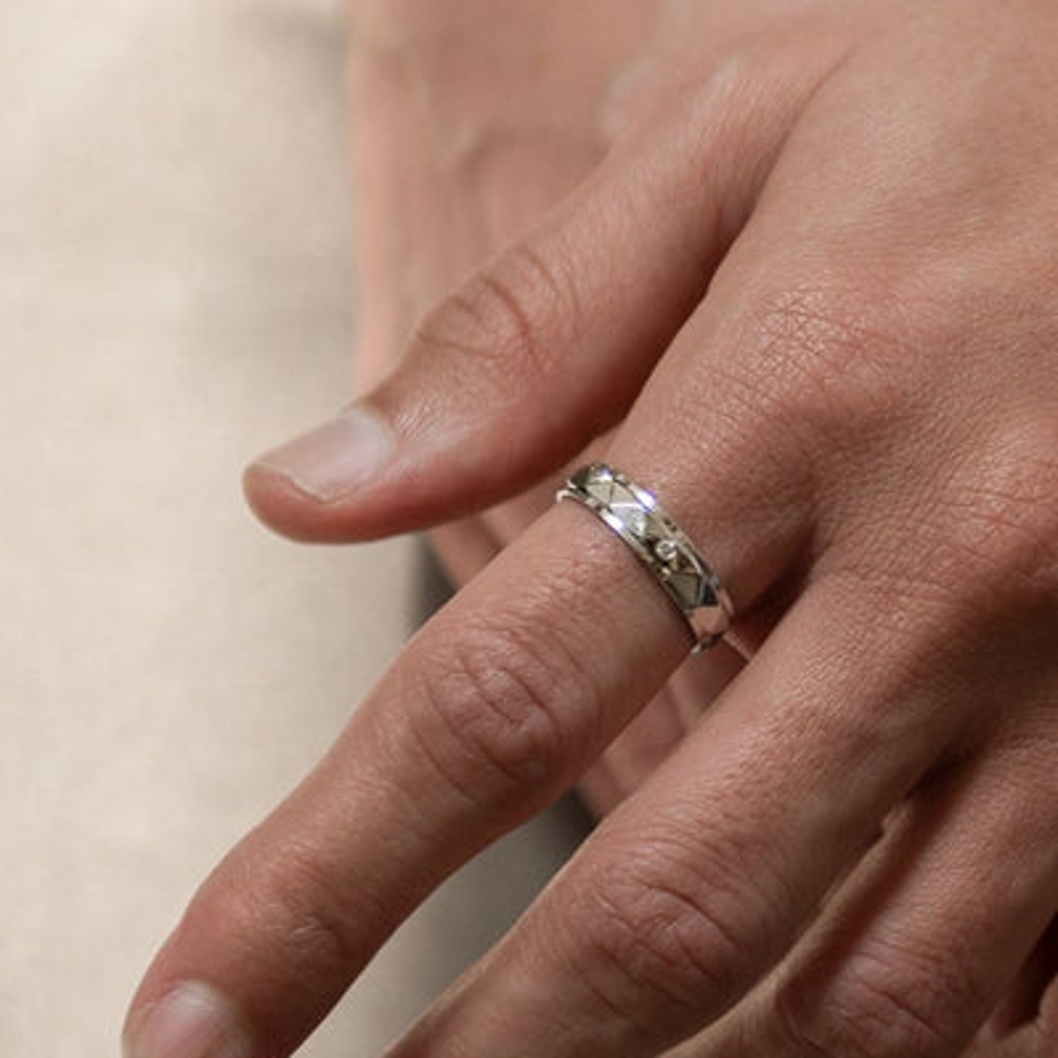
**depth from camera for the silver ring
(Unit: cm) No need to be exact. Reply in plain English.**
37 cm from the camera.

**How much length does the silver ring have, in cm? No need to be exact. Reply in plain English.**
I make the silver ring about 2 cm.

